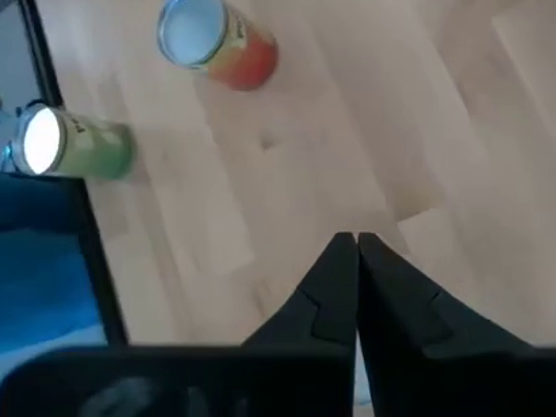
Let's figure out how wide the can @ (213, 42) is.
I'd put it at 6.1 centimeters.
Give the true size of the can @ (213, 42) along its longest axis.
I'd put the can @ (213, 42) at 11.1 centimeters.
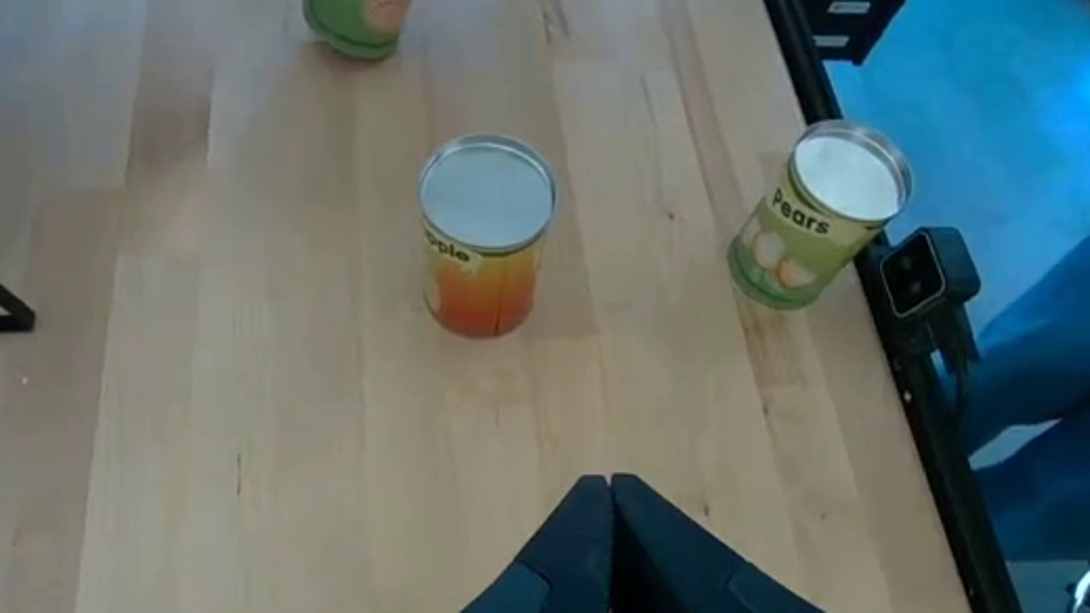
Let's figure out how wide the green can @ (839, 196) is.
I'd put it at 5.9 centimeters.
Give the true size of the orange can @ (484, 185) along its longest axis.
I'd put the orange can @ (484, 185) at 11.0 centimeters.
